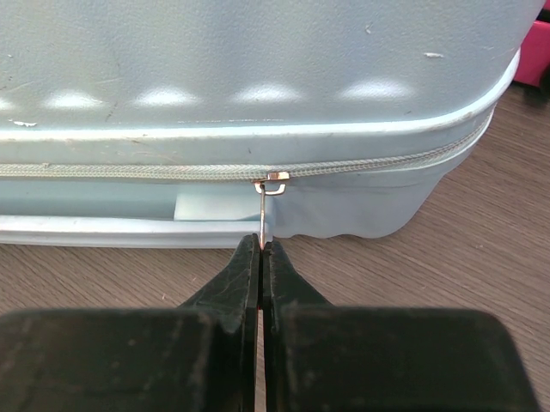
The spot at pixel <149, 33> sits 98 mm from the camera.
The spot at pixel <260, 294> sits 92 mm from the camera.
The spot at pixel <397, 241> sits 253 mm from the camera.
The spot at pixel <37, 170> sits 145 mm from the camera.
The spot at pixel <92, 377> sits 31 mm from the camera.
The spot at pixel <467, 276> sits 241 mm from the camera.
